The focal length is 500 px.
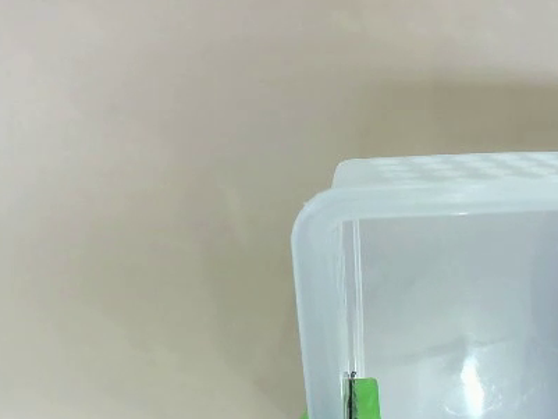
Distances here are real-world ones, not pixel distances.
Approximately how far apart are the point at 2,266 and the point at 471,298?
0.231 m

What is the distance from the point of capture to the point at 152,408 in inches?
9.85

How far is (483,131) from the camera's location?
17.4 cm

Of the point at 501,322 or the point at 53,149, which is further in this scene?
the point at 53,149

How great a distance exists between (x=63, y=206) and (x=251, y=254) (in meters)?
0.093

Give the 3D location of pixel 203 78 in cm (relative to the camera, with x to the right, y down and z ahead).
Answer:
(-2.9, -5.1, 19.1)

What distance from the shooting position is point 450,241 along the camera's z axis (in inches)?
6.84

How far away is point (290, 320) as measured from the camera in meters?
0.215

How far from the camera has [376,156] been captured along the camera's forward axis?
0.603 feet

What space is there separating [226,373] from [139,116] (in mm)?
125

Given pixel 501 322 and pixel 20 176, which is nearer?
pixel 501 322

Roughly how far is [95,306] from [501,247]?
18.8 cm

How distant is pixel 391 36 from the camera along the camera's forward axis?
0.562ft

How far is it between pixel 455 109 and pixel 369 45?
0.039m

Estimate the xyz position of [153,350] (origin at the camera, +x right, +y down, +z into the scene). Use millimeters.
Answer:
(-63, 68, 237)

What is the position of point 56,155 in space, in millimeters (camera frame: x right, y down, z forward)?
(-102, -26, 215)

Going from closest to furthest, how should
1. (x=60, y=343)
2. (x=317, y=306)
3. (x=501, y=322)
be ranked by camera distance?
(x=317, y=306) → (x=501, y=322) → (x=60, y=343)

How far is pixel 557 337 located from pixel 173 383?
182 mm

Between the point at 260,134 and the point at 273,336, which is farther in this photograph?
the point at 273,336

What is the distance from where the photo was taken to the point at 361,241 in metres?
0.180

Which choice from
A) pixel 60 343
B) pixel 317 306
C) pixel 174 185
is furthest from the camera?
pixel 60 343

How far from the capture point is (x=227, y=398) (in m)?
0.237

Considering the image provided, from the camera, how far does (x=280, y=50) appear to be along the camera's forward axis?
0.595 ft
